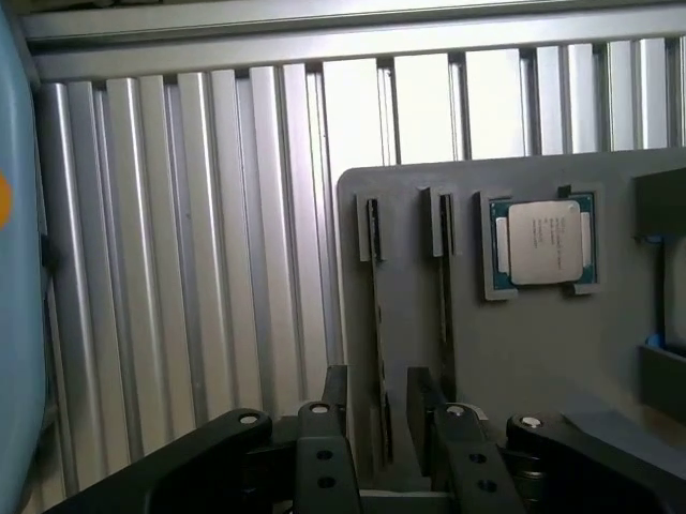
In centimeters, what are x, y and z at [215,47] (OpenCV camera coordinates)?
(-7.0, -11.9, 23.3)

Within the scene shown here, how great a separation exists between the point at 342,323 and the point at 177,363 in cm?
9.7

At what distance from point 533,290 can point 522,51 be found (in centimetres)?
13.3

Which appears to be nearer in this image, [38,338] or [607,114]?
[38,338]

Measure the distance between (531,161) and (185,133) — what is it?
0.626 feet

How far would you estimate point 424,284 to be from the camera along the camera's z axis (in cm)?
23.0

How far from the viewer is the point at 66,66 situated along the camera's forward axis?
233 millimetres

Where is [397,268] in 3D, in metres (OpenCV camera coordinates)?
(0.030, 0.003, 0.230)

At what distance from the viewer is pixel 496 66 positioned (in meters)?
0.232

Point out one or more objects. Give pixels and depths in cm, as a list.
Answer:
- gray fixture tray [513,354]: 23.2 cm
- processor chip [541,244]: 21.5 cm
- ram [378,311]: 23.0 cm

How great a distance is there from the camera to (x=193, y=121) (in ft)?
0.769

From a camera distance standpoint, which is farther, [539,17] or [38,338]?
[539,17]

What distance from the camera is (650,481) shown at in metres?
0.076

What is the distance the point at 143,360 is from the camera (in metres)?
0.240

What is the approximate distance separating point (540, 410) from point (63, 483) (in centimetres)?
27.7

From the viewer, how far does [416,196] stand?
0.750 ft

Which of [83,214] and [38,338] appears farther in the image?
[83,214]

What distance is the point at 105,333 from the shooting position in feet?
0.789
